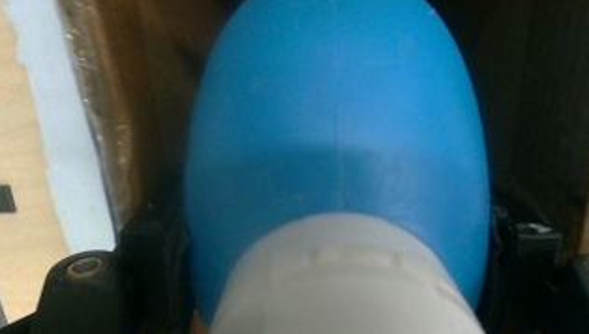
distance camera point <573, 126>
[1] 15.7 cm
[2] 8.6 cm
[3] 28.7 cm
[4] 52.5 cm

2

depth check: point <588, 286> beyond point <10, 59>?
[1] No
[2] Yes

1

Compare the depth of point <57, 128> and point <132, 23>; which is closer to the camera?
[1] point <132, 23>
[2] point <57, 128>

1

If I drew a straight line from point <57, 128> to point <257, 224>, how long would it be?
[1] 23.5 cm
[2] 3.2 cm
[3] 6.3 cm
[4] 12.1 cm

1

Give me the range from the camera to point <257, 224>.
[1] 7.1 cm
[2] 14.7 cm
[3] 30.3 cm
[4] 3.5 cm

1

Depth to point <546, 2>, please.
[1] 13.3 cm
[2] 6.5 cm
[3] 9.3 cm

3

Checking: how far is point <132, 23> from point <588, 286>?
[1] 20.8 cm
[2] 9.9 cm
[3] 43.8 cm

2

